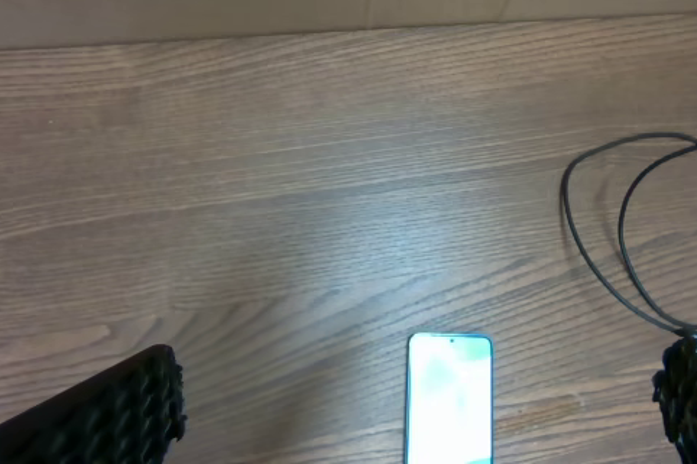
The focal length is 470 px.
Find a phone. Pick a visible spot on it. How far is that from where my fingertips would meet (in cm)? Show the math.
Where the fingertips would meet: pixel (402, 371), depth ~ 9.5 cm
Phone: pixel (450, 369), depth ~ 41.1 cm
Ahead = object depth - fingertip depth = 41.1 - 9.5 = 31.6 cm
Right of the fingertips ~ 3.9 cm
Down from the fingertips ~ 11.0 cm
Total distance = sqrt(ahead**2 + right**2 + down**2) = sqrt(31.6**2 + 3.9**2 + 11.0**2) = 33.7 cm
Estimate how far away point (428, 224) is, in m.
0.447
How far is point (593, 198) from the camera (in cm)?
48.4
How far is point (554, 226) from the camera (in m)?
0.469
